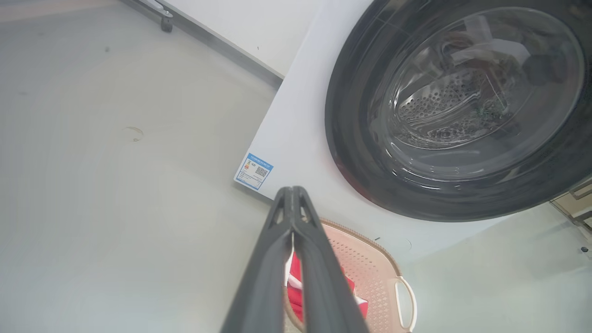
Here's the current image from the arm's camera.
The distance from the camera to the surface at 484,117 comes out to 0.406 meters.
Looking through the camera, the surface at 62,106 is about 0.552 meters away.
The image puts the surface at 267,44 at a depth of 1.047 meters.
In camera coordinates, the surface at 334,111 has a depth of 0.405 meters.
